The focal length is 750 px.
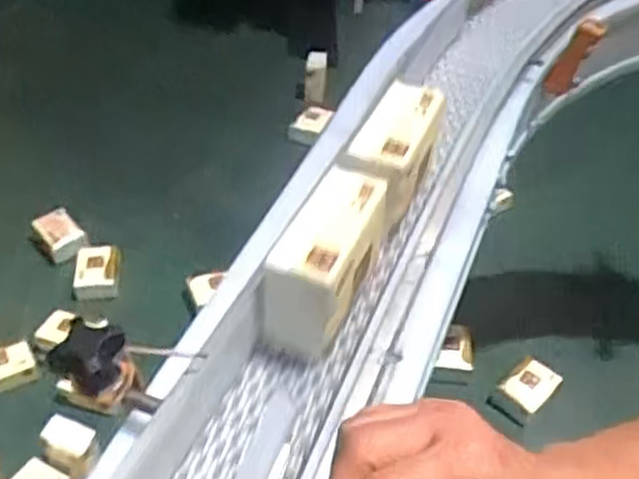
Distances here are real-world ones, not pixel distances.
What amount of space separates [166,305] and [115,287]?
0.776 ft

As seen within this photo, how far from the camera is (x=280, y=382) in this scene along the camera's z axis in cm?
53.7

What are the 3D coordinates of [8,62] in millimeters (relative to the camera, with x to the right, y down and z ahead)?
(-753, -428, 1845)

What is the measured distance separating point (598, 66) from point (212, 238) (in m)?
1.204

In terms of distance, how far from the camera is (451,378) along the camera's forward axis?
1.586 meters

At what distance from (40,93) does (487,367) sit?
1.270m

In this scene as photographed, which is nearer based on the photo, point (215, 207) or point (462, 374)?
point (462, 374)

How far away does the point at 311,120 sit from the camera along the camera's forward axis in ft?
6.806

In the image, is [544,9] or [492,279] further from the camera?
[492,279]

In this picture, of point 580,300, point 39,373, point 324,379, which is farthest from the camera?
point 580,300

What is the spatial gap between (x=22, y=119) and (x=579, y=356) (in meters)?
1.470

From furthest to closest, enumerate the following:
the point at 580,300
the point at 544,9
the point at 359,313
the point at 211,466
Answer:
the point at 580,300 → the point at 544,9 → the point at 359,313 → the point at 211,466

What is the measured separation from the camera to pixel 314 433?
1.691 ft

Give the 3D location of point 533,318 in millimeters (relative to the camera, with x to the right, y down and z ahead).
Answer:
(557, 206, 1953)

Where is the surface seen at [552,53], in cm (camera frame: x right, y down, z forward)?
(27.1, -21.6, 87.9)

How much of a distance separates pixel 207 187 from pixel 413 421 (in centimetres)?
156.0

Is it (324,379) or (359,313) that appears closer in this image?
(324,379)

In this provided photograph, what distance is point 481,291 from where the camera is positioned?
75.91 inches

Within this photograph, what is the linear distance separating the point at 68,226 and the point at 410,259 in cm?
124.7

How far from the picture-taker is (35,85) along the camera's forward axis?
1.858 m

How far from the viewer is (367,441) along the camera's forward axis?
0.989 feet

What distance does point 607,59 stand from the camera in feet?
3.503

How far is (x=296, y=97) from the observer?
219.5cm
